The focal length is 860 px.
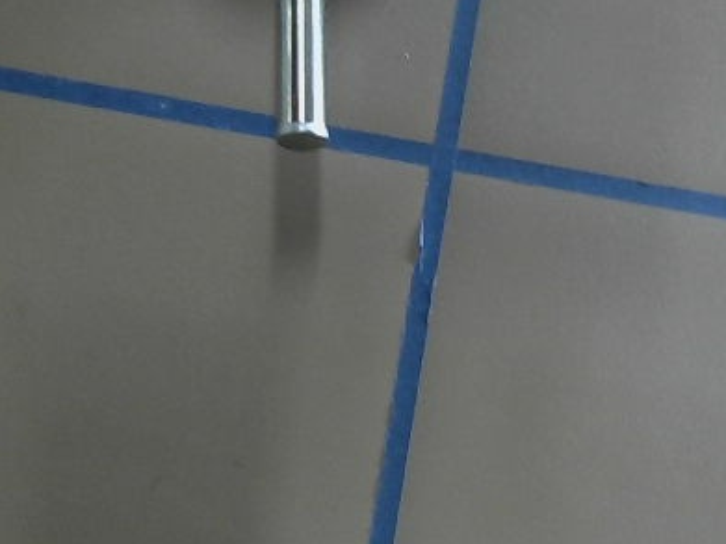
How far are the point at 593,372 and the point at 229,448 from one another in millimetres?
152

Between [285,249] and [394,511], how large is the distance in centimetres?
11.6

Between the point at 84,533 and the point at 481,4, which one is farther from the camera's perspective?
the point at 481,4

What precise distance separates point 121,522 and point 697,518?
233 mm

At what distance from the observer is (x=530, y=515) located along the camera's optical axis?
0.35 meters

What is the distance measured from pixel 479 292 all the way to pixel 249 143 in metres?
0.11

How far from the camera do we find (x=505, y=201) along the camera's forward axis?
362 millimetres

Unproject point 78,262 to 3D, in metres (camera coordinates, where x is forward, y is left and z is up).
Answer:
(0.359, 0.114, 0.004)

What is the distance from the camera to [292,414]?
35.1 centimetres

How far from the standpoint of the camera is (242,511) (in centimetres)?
34.7

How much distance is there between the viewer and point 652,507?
0.35m

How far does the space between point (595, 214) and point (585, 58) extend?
69 millimetres

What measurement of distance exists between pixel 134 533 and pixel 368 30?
0.23m

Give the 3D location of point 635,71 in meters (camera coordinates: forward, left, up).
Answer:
(0.368, -0.120, 0.088)

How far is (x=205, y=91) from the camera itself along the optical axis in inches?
14.45

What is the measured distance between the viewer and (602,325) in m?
0.35

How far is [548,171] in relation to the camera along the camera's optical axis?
1.191 feet

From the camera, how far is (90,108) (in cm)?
36.6

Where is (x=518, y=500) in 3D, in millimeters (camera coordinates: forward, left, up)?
(347, -64, -94)

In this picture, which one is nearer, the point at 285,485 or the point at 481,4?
the point at 285,485
